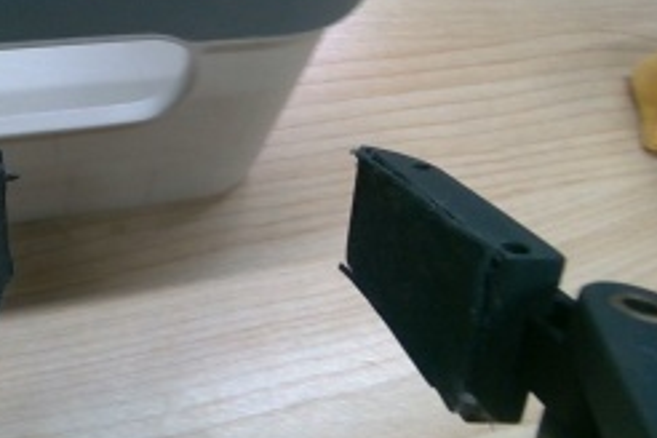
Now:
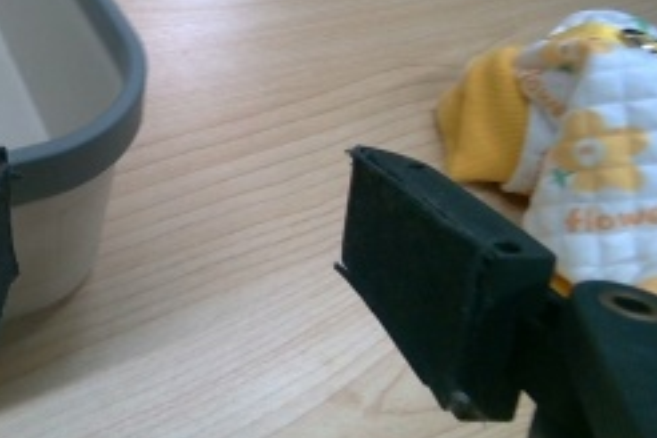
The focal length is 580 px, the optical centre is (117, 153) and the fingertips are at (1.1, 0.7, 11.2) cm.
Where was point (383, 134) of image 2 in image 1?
[566, 93]
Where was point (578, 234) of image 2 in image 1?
out of view
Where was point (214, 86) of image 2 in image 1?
[378, 22]
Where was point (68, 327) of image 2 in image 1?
[223, 222]
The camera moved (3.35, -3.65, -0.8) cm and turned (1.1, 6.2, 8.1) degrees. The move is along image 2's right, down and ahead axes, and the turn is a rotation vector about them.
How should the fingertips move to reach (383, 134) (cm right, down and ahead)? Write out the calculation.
Same point in image 1: (566, 93)
Lens distortion: small
Corrected for the turn = (566, 93) rotated by (-1.1, -6.2, -8.1) degrees = (461, 54)
Parallax in y = 54 − 134 = -80 px
Pixels from centre = 54 − 153 = -99 px
Depth = (focal length × move down − pixels from centre × move ahead) / parallax = (580 × (-3.65) − (-99) × (-0.8)) / (-80) = (-2117 − 79.2) / (-80) = -2196.2 / (-80) = 27.5 cm
Right of the camera = (x − centre x) × depth / focal length = (383 − 117) × 27.5 / 580 = 12.6 cm
Down from the camera = (y − centre y) × depth / focal length = (134 − 153) × 27.5 / 580 = -0.9 cm
From the fingertips = (right, down, depth) − fingertips = (12.6, -0.9, 27.5) − (1.1, 0.7, 11.2) = (11.5, -1.6, 16.3) cm
If I closed now, would that point be between the fingertips? no
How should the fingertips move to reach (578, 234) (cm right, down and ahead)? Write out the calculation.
Same point in image 1: out of view, so can't triangulate
Depth by eye ≈ 20.3 cm
Right of the camera ≈ 16.3 cm
Down from the camera ≈ 2.8 cm
From the fingertips = (right, down, depth) − fingertips = (16.3, 2.8, 20.3) − (1.1, 0.7, 11.2) = (15.2, 2.1, 9.1) cm
If I closed now, would that point be between the fingertips? no
